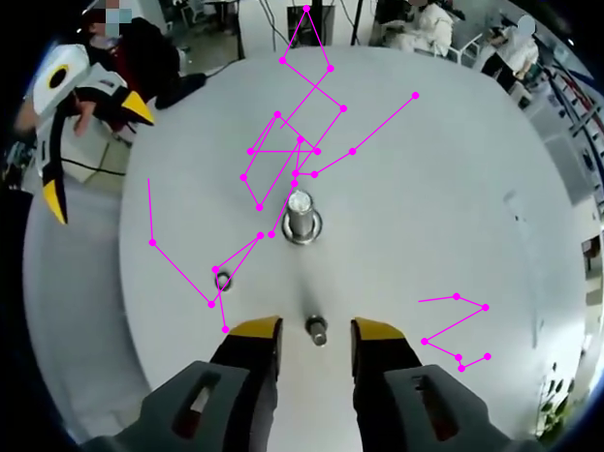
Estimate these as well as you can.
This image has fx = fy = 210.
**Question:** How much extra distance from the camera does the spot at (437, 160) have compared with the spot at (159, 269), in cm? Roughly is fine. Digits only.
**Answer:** 4

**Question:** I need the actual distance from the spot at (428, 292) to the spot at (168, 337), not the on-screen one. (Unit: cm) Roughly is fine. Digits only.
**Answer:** 29

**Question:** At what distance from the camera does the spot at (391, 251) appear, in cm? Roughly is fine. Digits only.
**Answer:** 19

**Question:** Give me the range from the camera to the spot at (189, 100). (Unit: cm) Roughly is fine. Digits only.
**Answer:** 28

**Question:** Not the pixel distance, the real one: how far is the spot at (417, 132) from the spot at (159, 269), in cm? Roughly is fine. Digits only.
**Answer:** 38

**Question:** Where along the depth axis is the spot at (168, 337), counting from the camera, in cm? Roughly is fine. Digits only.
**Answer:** 17

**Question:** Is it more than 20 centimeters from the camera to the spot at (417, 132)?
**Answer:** yes

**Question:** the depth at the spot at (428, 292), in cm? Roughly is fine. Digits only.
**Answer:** 18

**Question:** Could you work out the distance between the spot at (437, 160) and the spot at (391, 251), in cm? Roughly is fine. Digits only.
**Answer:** 15

